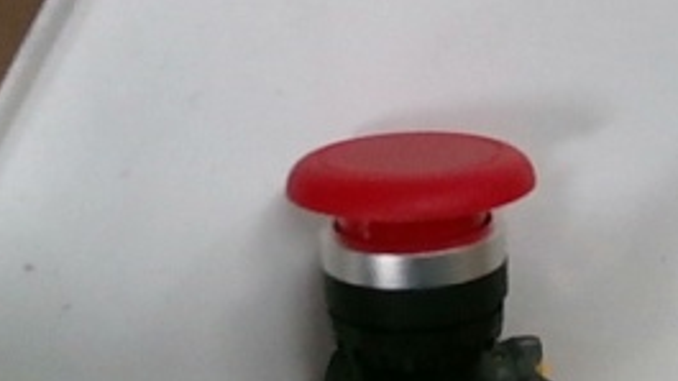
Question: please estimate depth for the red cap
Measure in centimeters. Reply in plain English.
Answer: Maybe 14.8 centimeters.

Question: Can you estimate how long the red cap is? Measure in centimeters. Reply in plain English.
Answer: 3.8 centimeters or so.

